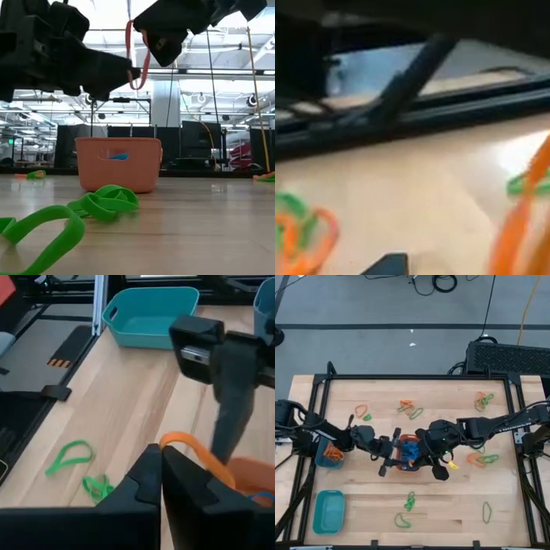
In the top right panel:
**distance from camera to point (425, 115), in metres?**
0.573 metres.

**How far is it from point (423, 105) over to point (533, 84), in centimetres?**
13.2 centimetres.

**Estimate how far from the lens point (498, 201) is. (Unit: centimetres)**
43.3 centimetres.

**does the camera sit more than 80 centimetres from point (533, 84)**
No.

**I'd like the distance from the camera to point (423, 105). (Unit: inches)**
23.6 inches.

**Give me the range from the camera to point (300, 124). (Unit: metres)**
0.574 metres.

